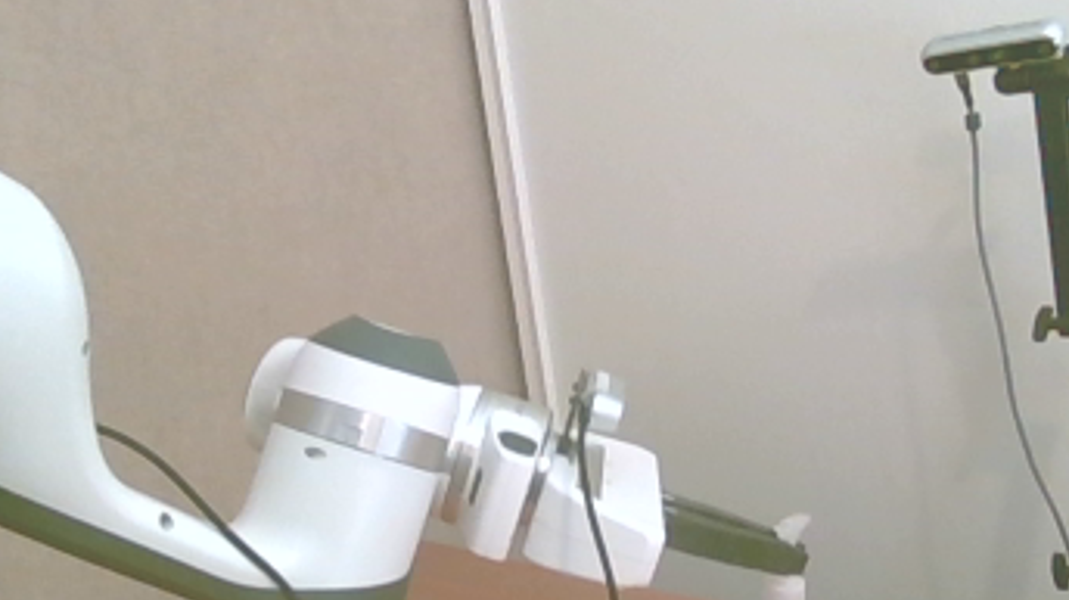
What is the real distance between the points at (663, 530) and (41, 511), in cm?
35.3
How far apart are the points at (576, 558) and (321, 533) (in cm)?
13.9
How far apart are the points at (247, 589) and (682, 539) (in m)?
0.27
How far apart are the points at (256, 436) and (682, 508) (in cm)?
26.2
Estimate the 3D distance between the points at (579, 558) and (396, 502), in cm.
10.6
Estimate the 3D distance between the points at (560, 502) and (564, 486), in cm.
0.9
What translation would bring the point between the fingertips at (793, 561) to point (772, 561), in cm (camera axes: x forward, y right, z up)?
-1.0, -1.5, 0.1
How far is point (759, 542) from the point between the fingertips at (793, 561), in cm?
3.1
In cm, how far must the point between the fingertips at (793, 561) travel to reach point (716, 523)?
6.0
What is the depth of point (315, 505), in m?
0.62
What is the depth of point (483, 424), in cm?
72.6
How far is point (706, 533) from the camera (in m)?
0.75
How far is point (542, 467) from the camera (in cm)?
69.0
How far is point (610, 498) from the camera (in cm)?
70.3
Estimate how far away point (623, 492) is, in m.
0.72
